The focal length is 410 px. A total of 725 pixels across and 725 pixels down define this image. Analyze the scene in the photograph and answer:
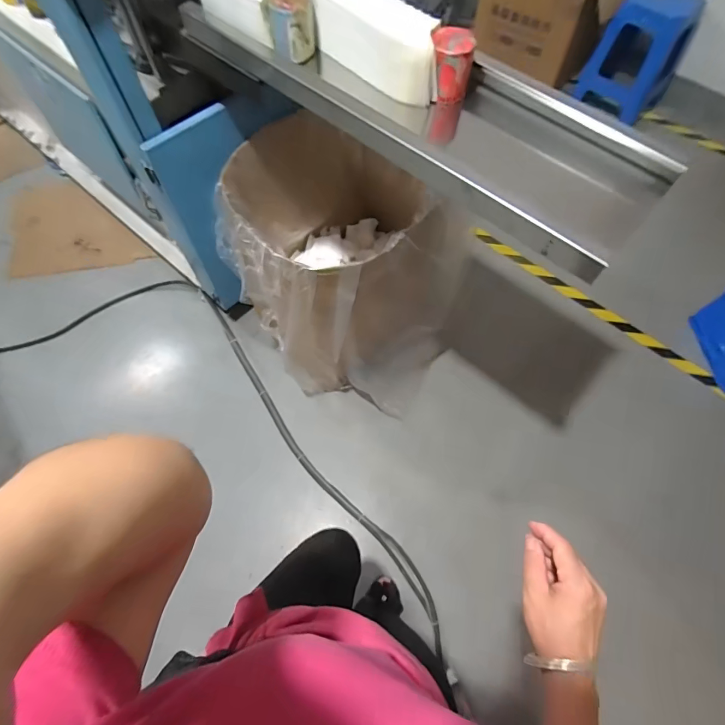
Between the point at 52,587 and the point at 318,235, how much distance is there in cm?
150.2

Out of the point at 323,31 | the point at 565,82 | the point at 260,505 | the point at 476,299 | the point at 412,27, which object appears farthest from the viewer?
the point at 565,82

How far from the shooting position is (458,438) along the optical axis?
1464 millimetres

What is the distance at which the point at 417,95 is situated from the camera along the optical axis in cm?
83.4

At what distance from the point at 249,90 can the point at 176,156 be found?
0.242 m

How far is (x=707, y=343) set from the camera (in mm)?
1539

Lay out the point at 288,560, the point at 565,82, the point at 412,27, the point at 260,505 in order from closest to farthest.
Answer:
the point at 288,560 → the point at 412,27 → the point at 260,505 → the point at 565,82

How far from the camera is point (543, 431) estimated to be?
1.424m

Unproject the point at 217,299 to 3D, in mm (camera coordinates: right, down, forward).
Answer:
(-508, -215, 1458)

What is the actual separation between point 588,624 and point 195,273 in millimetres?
1545

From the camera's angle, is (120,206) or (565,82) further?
(565,82)

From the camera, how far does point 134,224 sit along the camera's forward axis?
5.643ft

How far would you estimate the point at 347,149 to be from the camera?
1.355 meters

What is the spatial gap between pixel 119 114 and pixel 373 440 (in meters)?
1.140

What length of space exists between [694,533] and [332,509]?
109.9cm

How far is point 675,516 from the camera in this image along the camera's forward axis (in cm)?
121.7

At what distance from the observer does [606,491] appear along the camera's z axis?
4.371 ft

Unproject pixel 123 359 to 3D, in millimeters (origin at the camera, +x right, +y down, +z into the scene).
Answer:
(-969, -4, 1675)

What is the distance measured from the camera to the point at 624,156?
754 mm

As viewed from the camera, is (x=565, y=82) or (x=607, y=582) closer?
(x=607, y=582)

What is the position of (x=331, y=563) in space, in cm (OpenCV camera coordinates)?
(-5.6, 36.9, 72.5)

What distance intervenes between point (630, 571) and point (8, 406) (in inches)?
87.72
